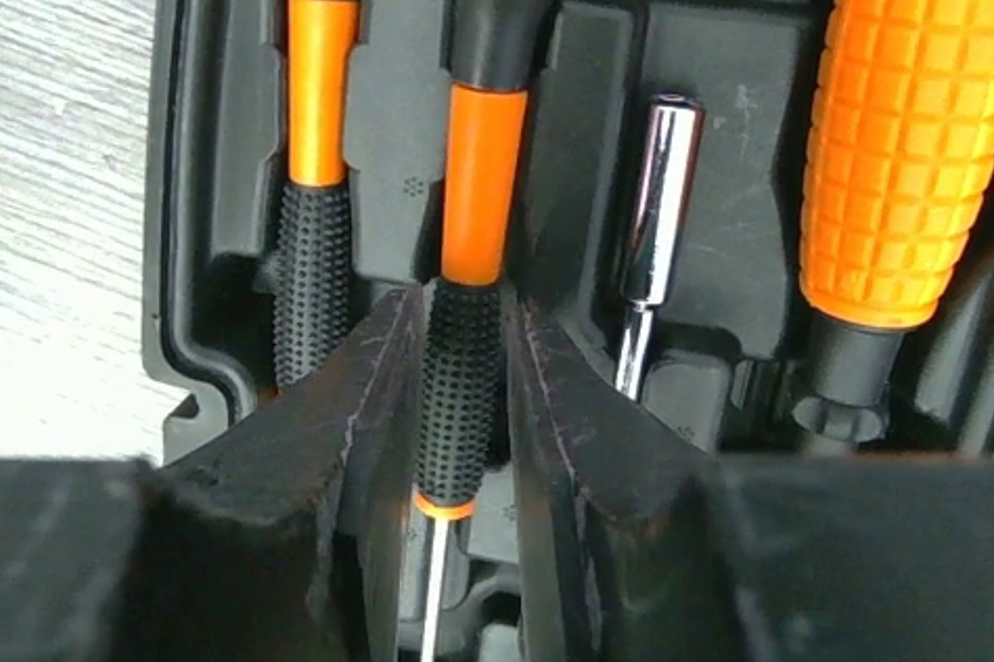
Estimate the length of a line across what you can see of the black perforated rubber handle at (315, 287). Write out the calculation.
True size ~ 1.3 cm
Opposite edges: (277, 287), (350, 287)
Apparent size = 350 - 277 = 73 px
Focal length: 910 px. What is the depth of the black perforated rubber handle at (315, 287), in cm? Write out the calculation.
Distance from the camera = focal length * true size / apparent size = 910 * 1.3 / 73 = 16.2 cm
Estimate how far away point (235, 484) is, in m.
0.073
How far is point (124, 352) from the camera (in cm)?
20.8
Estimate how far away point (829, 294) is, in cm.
13.9
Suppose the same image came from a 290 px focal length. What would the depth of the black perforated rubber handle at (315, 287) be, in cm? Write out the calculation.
Distance from the camera = focal length * true size / apparent size = 290 * 1.3 / 73 = 5.2 cm
